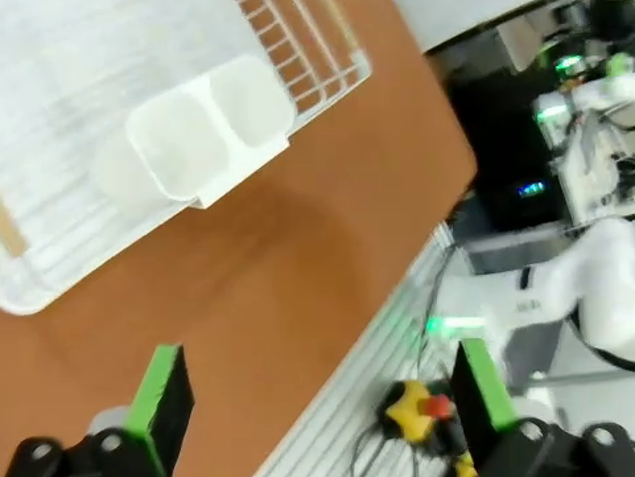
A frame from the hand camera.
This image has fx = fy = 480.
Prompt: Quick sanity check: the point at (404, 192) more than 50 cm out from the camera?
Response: yes

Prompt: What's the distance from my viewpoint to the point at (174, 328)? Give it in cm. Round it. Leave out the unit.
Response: 44

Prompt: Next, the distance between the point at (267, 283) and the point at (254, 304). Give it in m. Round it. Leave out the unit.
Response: 0.03

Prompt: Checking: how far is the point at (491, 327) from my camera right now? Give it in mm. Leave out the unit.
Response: 864

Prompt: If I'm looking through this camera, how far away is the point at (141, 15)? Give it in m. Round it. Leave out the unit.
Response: 0.47

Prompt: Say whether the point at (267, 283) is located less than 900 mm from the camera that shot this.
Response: yes

